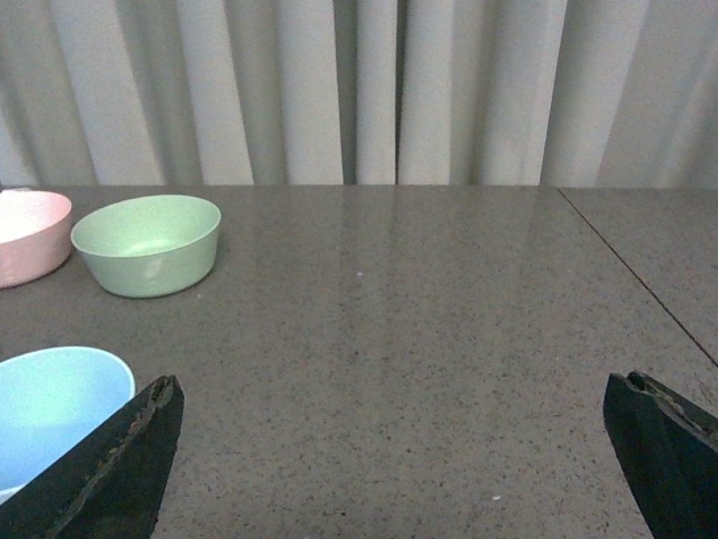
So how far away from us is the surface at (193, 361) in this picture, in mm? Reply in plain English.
From where the picture was taken, the surface at (193, 361) is about 344mm away.
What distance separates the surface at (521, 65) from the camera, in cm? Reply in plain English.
The surface at (521, 65) has a depth from the camera of 56.5cm.
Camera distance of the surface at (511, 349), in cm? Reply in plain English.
The camera sees the surface at (511, 349) at a depth of 36.1cm.
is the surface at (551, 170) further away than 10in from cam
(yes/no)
yes
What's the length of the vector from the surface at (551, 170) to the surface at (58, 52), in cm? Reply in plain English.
distance from the surface at (551, 170) to the surface at (58, 52) is roughly 58.6cm
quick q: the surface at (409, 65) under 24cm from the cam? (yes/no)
no
